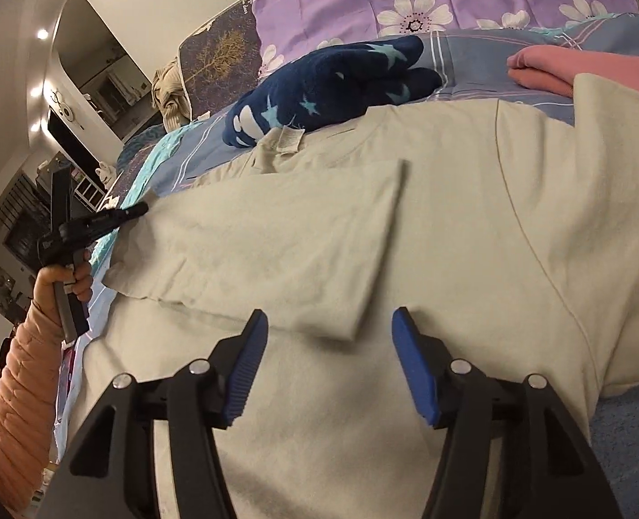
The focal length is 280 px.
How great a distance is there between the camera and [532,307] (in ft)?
0.255

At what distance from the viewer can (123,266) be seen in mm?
302

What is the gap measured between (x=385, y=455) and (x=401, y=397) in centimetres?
2.4

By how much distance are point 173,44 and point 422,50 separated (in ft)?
5.142

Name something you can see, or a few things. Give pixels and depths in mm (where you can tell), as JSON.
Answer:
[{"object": "cream garment", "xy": [486, 210], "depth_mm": 115}, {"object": "folded pink garment", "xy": [589, 67]}]

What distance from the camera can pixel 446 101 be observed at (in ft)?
0.614

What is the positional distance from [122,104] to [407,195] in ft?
14.879

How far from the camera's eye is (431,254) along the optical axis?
12.0 centimetres

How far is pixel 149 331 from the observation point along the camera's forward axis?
0.681 feet

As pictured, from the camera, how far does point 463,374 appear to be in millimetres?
69

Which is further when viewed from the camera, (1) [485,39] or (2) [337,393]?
(1) [485,39]

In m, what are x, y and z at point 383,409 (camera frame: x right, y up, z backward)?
(0.024, -0.057, -0.092)

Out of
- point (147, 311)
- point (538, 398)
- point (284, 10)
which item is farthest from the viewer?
point (284, 10)

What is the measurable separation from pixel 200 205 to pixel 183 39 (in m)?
1.498

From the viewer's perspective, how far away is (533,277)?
3.29 inches

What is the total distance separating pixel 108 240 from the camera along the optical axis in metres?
0.580

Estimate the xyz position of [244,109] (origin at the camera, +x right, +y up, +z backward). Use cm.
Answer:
(-12.1, 23.7, -38.5)

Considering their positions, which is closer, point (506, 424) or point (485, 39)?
point (506, 424)
